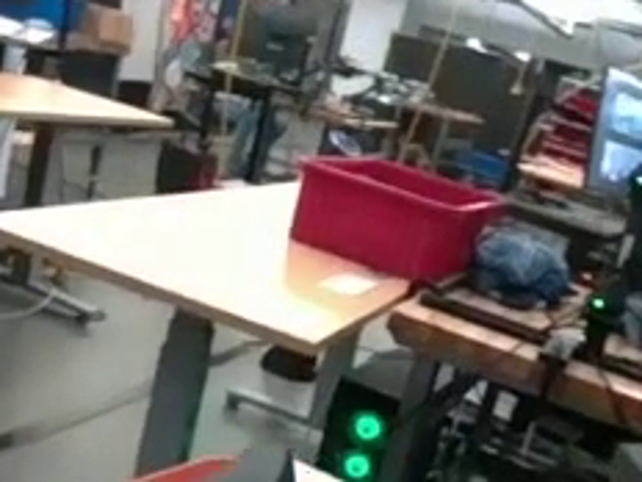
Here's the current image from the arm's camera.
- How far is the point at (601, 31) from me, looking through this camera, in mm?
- Approx. 5156 millimeters.
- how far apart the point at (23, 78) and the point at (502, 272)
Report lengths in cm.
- Approx. 264.4 centimeters.
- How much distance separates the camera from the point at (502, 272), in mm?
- Approx. 2279 millimeters.
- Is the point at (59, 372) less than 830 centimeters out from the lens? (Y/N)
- Y.
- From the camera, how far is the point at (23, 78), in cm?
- Approx. 409.6 centimeters.
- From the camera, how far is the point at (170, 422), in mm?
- Approx. 1971 millimeters.
